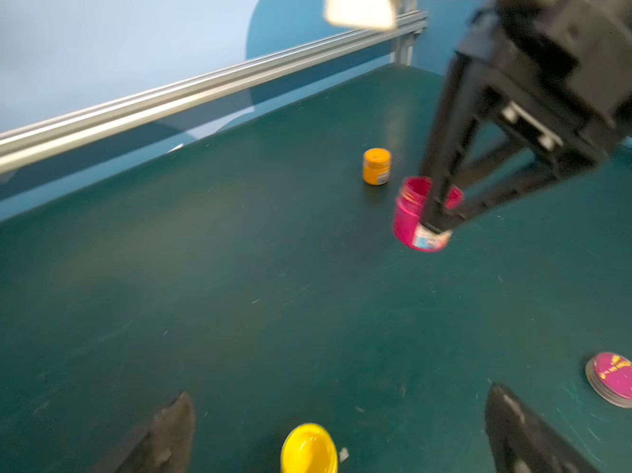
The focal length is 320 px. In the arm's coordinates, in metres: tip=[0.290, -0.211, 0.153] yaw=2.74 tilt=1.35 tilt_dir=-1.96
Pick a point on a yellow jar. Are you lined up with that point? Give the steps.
Yellow jar: at (309, 447)
Spot straight below the gripper: below the picture
Gap right in the picture ≈ -0.019 m
Gap up in the picture ≈ 0.021 m
Picture right, in the arm's axes = (cos(yaw), sin(yaw)) = (cos(2.74), sin(2.74)) = (-0.920, 0.391)
Picture up, in the arm's axes = (-sin(yaw), cos(yaw)) = (-0.391, -0.920)
Move = gap right · picture right + gap up · picture up = -0.019 · (-0.920, 0.391) + 0.021 · (-0.391, -0.920) = (0.009, -0.027) m
New position = tip + move = (0.290, -0.211) + (0.009, -0.027) = (0.299, -0.238) m
Distance to move = √(0.009² + (-0.027)²) = 0.028 m
Lined up (within 0.02 m)? 0.028 ≥ 0.02, so no
